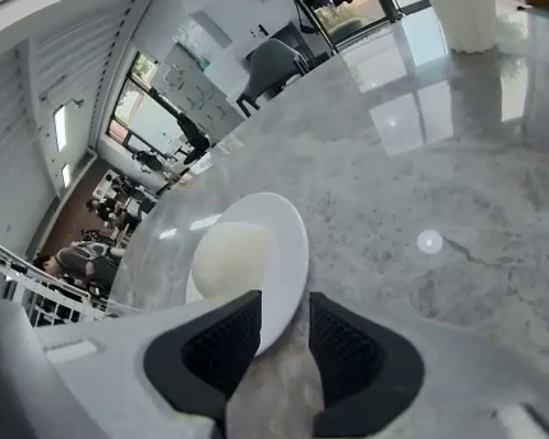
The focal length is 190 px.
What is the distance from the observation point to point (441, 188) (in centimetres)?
9.5

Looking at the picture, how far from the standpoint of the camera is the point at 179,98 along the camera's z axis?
261.0 centimetres

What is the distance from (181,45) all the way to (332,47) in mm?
2112

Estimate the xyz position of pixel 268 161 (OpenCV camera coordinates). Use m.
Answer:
(-0.008, -0.077, 0.248)

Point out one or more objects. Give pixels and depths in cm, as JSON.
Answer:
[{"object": "plate", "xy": [287, 240], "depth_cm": 15.5}]

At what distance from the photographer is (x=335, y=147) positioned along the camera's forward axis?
0.573ft

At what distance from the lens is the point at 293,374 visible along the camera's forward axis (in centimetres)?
10.7

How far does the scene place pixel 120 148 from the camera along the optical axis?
4478mm

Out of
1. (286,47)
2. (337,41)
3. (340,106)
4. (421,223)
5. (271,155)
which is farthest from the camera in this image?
(337,41)

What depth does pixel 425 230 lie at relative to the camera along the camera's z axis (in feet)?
0.306

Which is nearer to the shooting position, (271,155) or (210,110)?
(271,155)

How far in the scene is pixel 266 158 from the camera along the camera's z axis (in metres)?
0.256

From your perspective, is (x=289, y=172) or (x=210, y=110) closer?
(x=289, y=172)

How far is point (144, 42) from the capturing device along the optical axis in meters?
2.068

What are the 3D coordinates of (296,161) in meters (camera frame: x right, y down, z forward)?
(0.025, -0.064, 0.206)

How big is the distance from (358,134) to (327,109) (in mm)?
81

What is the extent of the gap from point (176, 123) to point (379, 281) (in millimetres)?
4316

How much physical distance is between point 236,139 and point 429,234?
381 mm
